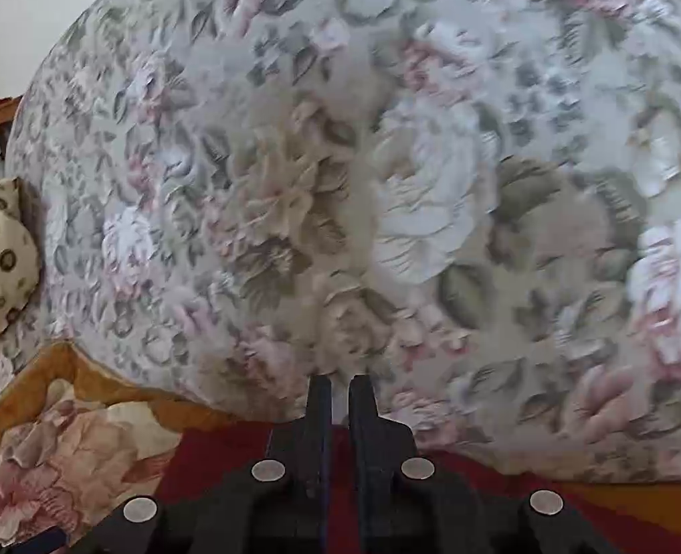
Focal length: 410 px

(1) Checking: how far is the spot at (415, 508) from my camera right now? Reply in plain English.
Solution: 7.2 cm or so.
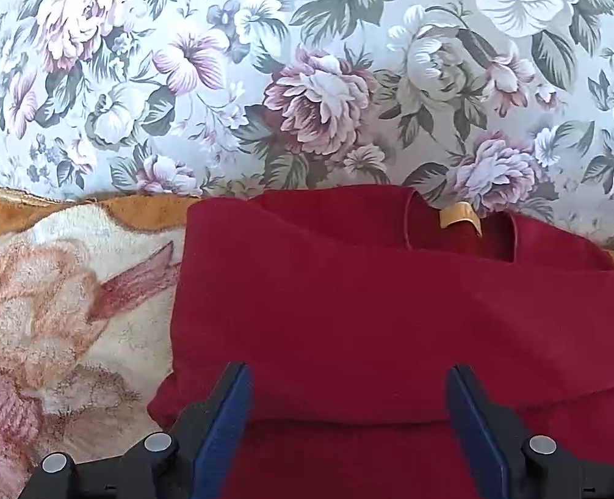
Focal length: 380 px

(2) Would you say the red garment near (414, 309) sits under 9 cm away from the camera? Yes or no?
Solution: No.
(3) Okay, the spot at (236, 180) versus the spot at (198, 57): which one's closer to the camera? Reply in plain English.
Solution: Looks like the spot at (198, 57).
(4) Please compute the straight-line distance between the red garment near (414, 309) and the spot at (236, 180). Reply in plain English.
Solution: approx 18.5 cm
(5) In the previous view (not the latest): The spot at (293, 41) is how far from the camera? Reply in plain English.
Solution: Depth: 33.8 cm.
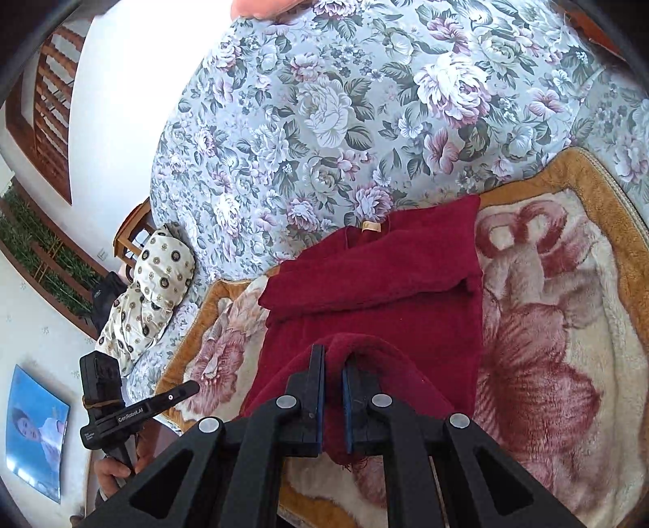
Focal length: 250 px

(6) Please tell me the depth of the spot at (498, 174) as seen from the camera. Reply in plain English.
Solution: Estimated at 28.5 cm.
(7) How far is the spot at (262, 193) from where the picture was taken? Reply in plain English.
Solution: Estimated at 53.3 cm.
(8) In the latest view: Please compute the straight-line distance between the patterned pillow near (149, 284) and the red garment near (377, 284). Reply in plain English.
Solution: The distance is about 71.0 cm.
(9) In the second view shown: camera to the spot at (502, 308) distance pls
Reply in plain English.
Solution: Somewhere near 21.1 cm.
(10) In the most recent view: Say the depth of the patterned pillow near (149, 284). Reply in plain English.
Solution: Its depth is about 65.3 cm.
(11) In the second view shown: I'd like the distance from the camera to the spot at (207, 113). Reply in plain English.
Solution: It's about 28.2 cm away.
